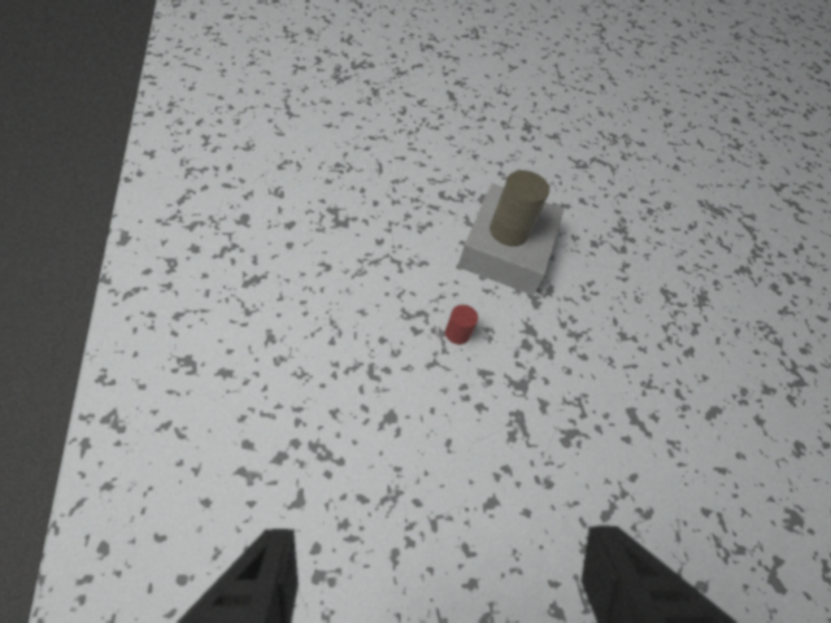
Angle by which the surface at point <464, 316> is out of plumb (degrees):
90 degrees
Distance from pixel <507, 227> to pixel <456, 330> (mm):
75 mm
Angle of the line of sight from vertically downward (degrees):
36 degrees
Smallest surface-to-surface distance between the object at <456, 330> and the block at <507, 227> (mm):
43 mm
